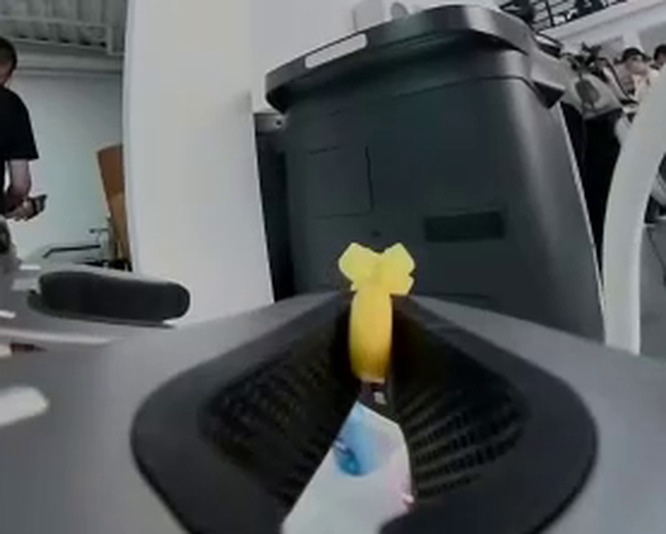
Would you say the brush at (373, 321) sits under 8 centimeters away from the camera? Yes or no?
no
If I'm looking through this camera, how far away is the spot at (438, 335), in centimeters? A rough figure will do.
It's 9 centimeters away.
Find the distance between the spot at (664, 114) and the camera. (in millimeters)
I'd estimate 77 millimeters.
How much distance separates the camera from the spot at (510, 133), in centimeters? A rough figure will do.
Estimated at 45 centimeters.
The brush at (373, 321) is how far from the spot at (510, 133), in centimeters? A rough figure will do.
The distance is about 45 centimeters.
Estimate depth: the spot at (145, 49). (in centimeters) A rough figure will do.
Roughly 53 centimeters.
